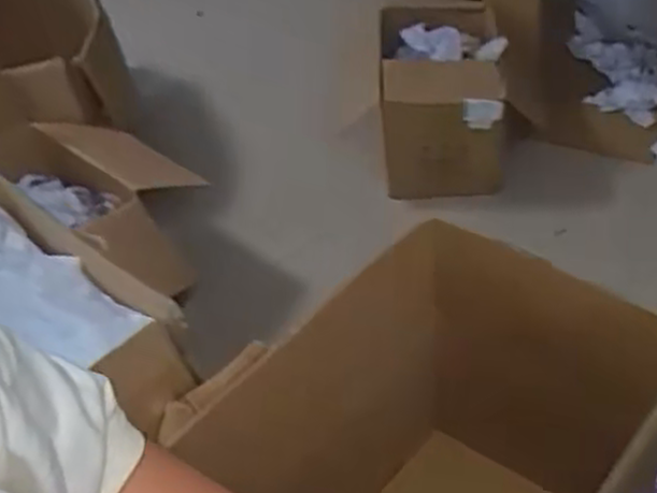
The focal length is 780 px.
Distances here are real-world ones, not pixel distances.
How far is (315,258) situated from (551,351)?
3.821 feet

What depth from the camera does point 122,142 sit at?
1.86 meters

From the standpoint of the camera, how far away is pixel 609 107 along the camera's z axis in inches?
87.73

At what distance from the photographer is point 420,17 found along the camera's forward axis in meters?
2.13

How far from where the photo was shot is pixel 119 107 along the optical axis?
2042 mm

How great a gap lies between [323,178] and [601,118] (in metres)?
0.79

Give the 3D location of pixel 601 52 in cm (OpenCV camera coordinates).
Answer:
(88.8, -63.3, 252.3)

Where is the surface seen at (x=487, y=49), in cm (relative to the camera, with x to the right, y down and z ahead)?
(39.9, -48.0, 196.8)

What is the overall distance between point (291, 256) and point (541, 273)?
4.060 feet

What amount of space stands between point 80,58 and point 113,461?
1653mm

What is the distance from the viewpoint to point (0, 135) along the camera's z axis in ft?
5.92

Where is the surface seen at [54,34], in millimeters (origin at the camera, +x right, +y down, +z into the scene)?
(-581, -455, 1998)

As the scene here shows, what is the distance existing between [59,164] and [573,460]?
1231mm

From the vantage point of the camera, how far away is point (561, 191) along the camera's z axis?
6.306 ft

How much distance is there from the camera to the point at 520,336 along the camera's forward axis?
961 millimetres

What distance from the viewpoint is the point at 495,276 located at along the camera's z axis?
36.37 inches

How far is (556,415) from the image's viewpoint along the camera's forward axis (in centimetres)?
100.0
